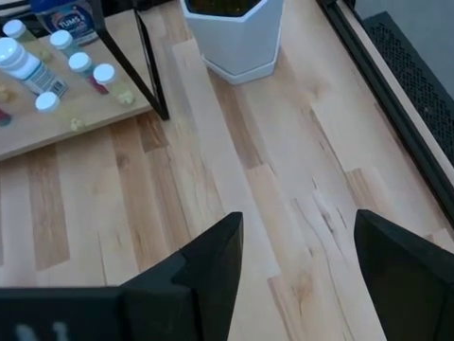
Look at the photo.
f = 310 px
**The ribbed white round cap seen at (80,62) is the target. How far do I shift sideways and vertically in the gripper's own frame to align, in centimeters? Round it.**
26 left and 5 up

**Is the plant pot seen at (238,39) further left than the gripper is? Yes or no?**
Yes

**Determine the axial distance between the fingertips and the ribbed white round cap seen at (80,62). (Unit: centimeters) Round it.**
32

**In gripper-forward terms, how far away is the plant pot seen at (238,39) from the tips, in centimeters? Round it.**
33

